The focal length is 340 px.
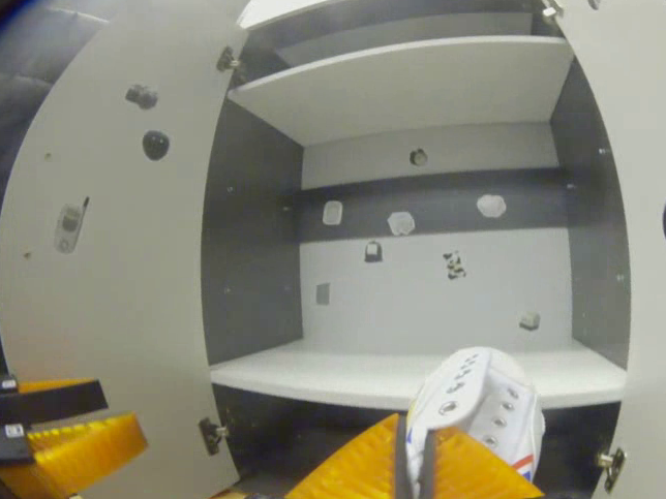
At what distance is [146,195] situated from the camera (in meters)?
0.314

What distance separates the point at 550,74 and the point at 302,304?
61.9 cm

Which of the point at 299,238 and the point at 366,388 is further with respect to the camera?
the point at 299,238

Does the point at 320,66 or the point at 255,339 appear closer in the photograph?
the point at 320,66

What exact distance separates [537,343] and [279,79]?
620mm

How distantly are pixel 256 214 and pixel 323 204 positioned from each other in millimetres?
157

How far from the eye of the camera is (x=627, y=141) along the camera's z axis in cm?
17.5

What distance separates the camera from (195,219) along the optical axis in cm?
38.8

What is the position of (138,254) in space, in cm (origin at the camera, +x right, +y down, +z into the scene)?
(-20.5, 0.1, 30.1)

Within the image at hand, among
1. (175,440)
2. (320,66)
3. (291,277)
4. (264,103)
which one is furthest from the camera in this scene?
(291,277)

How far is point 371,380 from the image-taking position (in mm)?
329

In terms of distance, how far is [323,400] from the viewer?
0.301m

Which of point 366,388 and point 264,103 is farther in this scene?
point 264,103

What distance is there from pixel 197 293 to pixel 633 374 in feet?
1.523

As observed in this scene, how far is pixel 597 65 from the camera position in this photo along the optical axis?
0.617 feet

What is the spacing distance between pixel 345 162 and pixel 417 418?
57.7 centimetres

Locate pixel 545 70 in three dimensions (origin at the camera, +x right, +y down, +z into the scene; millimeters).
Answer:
(267, -295, 325)

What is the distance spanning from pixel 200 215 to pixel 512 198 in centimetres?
48.0

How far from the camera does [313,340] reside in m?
0.624

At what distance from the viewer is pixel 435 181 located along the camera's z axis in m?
0.555

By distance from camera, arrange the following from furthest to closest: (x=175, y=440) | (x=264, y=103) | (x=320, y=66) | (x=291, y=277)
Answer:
1. (x=291, y=277)
2. (x=264, y=103)
3. (x=320, y=66)
4. (x=175, y=440)

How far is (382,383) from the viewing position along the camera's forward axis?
31.3 centimetres

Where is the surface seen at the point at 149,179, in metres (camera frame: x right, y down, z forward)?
(-0.205, -0.089, 0.317)
